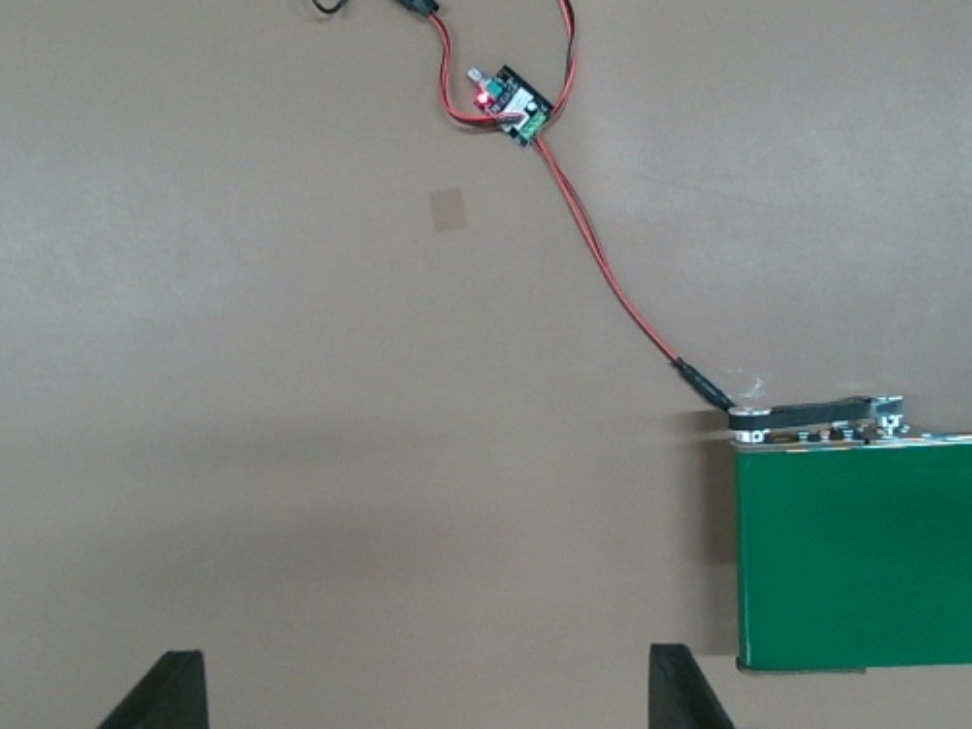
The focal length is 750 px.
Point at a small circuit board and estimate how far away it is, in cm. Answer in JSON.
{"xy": [505, 92], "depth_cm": 53.4}
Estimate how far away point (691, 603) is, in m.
0.571
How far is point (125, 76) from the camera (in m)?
0.560
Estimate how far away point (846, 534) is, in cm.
48.8
